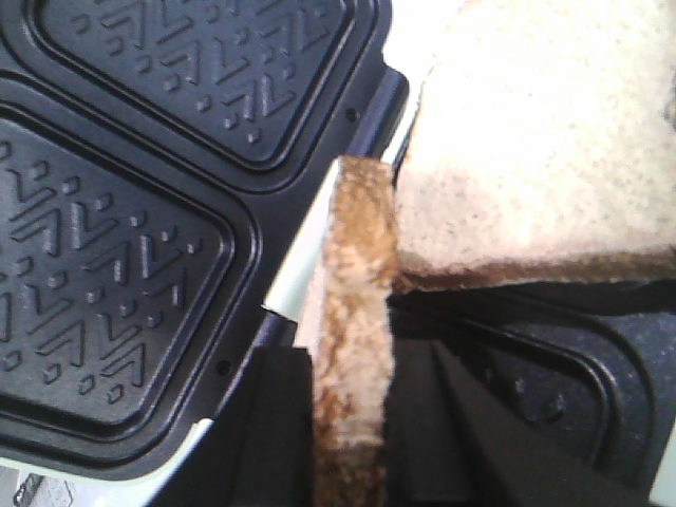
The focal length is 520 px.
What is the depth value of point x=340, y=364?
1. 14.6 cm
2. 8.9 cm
2
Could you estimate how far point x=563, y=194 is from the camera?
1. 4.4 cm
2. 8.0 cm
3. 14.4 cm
3
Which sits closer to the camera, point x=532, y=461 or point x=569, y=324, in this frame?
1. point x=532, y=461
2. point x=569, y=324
1
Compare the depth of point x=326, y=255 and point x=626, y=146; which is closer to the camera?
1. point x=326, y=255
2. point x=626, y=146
1
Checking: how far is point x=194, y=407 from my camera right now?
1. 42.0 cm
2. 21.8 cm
2
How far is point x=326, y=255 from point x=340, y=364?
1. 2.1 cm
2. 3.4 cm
1
